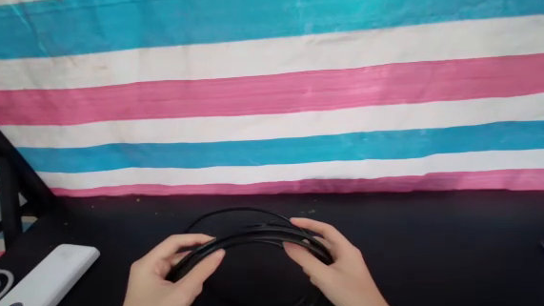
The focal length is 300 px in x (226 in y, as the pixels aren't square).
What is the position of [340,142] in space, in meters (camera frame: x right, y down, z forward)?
(0.109, -0.020, 0.504)

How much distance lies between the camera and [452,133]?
20.14 inches

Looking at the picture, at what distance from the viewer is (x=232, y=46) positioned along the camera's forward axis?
38.8 centimetres

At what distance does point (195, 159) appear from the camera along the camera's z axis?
50.6cm

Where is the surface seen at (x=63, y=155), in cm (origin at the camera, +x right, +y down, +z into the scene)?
(-37.4, 0.5, 50.7)

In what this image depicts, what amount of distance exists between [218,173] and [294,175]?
5.70 inches

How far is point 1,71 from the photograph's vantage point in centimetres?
41.1

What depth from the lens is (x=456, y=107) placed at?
468 millimetres

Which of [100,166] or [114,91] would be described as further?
[100,166]

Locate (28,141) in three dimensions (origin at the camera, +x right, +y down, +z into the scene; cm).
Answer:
(-41.9, -2.7, 48.5)

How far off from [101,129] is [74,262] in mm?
272

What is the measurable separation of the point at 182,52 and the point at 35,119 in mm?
288

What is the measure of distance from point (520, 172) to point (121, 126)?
718mm

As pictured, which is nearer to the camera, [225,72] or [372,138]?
[225,72]

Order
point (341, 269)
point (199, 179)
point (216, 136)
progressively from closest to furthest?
point (341, 269) < point (216, 136) < point (199, 179)

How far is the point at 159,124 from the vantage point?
0.469 meters

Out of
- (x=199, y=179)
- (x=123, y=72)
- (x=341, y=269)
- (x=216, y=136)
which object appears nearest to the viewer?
(x=341, y=269)

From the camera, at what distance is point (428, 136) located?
0.508 m

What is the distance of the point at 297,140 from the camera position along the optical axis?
49.5 centimetres

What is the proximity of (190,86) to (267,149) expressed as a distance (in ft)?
0.565

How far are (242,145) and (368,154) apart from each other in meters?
0.220

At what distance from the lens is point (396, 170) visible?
0.558 meters

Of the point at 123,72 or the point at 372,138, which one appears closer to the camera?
the point at 123,72
